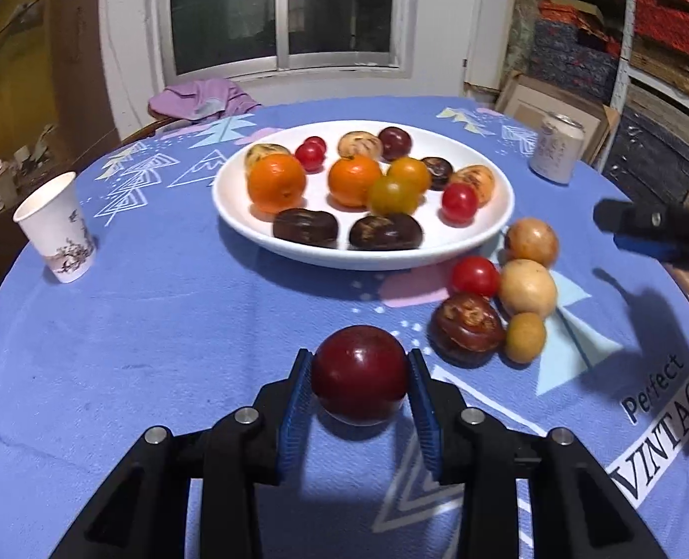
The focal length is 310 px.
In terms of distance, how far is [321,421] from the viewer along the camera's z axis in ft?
0.441

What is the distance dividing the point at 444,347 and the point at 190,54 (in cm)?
156.6

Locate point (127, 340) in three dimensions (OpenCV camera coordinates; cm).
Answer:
(-14.2, 3.9, 16.1)

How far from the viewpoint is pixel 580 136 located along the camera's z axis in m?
0.274

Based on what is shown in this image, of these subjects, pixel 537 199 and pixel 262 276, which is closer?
pixel 262 276

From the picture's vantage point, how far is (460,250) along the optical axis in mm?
171

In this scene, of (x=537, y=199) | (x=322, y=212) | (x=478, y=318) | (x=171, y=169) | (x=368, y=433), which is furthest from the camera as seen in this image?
(x=171, y=169)

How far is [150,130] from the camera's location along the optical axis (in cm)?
84.1

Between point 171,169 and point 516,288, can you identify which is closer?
point 516,288

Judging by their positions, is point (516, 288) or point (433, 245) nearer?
point (516, 288)

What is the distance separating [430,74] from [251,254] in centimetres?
145.8

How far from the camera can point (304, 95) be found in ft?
3.869

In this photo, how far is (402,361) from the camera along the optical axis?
11.1 cm

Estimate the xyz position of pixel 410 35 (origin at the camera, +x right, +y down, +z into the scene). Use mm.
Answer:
(290, -1143, 1076)

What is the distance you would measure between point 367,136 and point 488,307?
21.0cm

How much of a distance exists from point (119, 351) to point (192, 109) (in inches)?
39.95

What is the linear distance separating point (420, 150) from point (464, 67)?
135.2 cm

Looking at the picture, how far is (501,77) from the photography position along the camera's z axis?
3.907ft

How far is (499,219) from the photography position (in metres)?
0.190

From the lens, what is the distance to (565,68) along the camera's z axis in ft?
2.956

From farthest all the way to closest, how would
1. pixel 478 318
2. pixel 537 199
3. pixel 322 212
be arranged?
pixel 537 199
pixel 322 212
pixel 478 318

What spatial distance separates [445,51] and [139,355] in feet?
5.277

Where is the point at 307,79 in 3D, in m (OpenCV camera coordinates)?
(-0.173, -0.880, 1.136)
